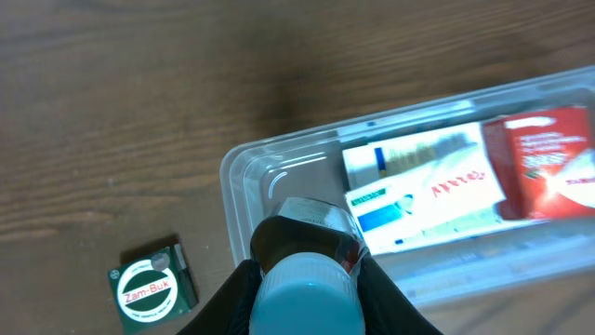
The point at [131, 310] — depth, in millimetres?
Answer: The depth is 274 mm.
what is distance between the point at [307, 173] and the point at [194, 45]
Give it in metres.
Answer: Somewhere around 0.184 m.
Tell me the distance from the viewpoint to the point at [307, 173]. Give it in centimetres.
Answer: It's 30.7 cm away.
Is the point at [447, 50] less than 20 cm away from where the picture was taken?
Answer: no
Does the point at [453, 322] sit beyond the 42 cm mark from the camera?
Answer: no
